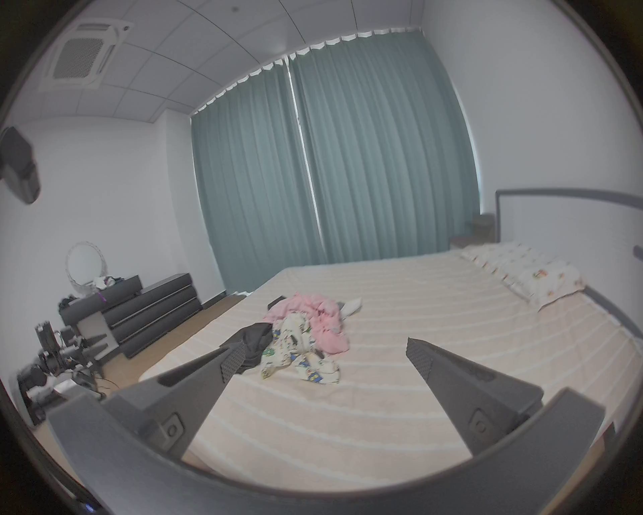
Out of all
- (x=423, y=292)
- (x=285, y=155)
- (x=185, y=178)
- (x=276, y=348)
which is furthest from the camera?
(x=185, y=178)

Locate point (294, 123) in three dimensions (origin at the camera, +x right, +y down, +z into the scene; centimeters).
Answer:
(-27.2, -138.5, 150.3)

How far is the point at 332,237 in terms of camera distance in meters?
1.75

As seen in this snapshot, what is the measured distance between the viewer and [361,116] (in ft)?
4.37

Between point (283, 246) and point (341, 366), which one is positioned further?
point (283, 246)

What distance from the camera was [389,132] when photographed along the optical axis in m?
1.32

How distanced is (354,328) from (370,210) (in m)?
1.23

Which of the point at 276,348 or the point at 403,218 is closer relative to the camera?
the point at 276,348

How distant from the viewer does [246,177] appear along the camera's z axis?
1.84 m

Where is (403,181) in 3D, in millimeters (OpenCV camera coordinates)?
(758, -697, 1422)

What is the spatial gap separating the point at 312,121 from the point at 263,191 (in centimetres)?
92.1

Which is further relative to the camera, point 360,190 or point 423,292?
point 360,190

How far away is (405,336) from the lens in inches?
20.49

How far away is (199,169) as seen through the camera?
1.99 m

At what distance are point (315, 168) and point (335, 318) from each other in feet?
4.89

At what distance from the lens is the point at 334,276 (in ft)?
4.09

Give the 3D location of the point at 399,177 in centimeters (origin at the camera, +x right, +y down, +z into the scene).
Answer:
(72.1, -73.1, 142.5)

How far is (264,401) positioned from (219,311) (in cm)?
200.3

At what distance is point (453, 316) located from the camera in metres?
0.53

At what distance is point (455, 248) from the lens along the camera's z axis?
4.513 feet

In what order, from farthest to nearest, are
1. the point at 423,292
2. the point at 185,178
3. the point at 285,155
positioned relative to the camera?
the point at 185,178 → the point at 285,155 → the point at 423,292

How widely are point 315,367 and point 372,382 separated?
7.07 inches

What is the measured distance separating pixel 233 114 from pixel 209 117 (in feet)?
1.66
